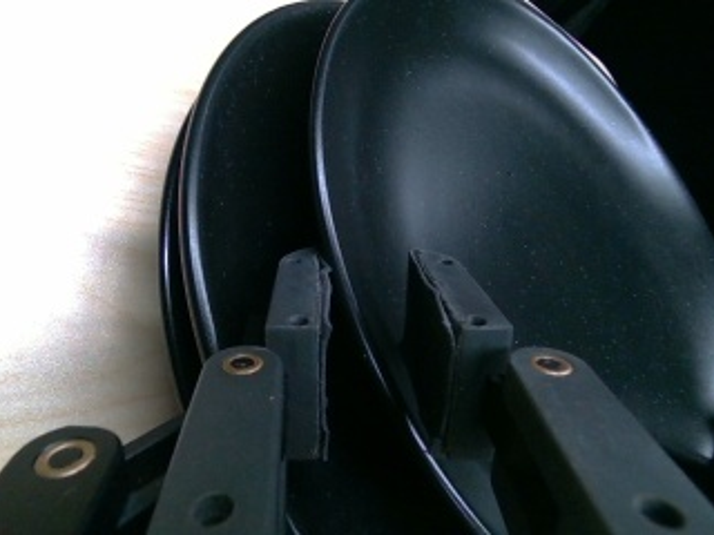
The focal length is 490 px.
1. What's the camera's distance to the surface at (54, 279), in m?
About 0.105 m.
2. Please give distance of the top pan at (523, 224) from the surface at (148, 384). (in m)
Roughly 0.145 m.
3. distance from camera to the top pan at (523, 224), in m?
Depth: 0.191 m.
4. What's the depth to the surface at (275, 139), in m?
Roughly 0.122 m.
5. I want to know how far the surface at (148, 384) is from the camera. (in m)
Somewhere near 0.110 m.
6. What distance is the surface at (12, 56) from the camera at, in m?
Its depth is about 0.119 m.
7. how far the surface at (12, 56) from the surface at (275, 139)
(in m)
I'd say 0.072 m.
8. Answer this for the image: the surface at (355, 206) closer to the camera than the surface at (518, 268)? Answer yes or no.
yes
